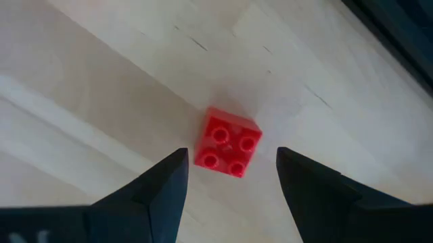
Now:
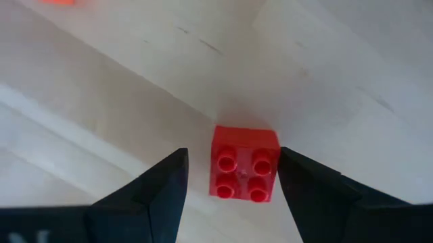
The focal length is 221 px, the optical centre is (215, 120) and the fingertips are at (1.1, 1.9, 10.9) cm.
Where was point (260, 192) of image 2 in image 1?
[239, 165]
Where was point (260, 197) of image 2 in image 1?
[238, 170]
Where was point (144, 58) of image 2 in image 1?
[139, 48]
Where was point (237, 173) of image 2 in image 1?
[224, 147]
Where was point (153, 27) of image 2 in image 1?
[149, 21]
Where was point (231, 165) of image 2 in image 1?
[222, 138]
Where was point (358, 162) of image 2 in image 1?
[311, 145]
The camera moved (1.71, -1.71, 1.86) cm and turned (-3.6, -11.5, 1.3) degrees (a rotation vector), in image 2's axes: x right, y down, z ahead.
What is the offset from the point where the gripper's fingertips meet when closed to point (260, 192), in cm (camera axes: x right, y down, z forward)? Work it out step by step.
Same point in image 1: (239, 165)
Lens distortion: small
Without the rotation = (239, 165) rotated by (3.6, 11.5, -1.3) degrees = (286, 151)
Parallax in y = 151 - 192 = -41 px
Pixels from centre = 151 - 120 = 31 px
Depth = (focal length * move down - pixels from centre * move ahead) / parallax = (221 * (-1.71) - 31 * 1.86) / (-41) = (-377.91 - 57.66) / (-41) = -435.57 / (-41) = 10.6 cm
Right of the camera = (x - centre x) * depth / focal length = (260 - 215) * 10.6 / 221 = 2.2 cm
Down from the camera = (y - centre y) * depth / focal length = (192 - 120) * 10.6 / 221 = 3.5 cm
From the fingertips = (right, down, depth) - fingertips = (2.2, 3.5, 10.6) - (1.1, 1.9, 10.9) = (1.1, 1.6, -0.3) cm
Between the fingers? maybe
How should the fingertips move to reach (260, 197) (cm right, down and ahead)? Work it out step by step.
Same point in image 1: (238, 170)
Lens distortion: small
Without the rotation = (238, 170) rotated by (3.6, 11.5, -1.3) degrees = (285, 156)
Parallax in y = 156 - 197 = -41 px
Pixels from centre = 156 - 120 = 36 px
Depth = (focal length * move down - pixels from centre * move ahead) / parallax = (221 * (-1.71) - 36 * 1.86) / (-41) = (-377.91 - 66.96) / (-41) = -444.87 / (-41) = 10.9 cm
Right of the camera = (x - centre x) * depth / focal length = (260 - 215) * 10.9 / 221 = 2.2 cm
Down from the camera = (y - centre y) * depth / focal length = (197 - 120) * 10.9 / 221 = 3.8 cm
From the fingertips = (right, down, depth) - fingertips = (2.2, 3.8, 10.9) - (1.1, 1.9, 10.9) = (1.1, 1.9, 0.0) cm
Between the fingers? no
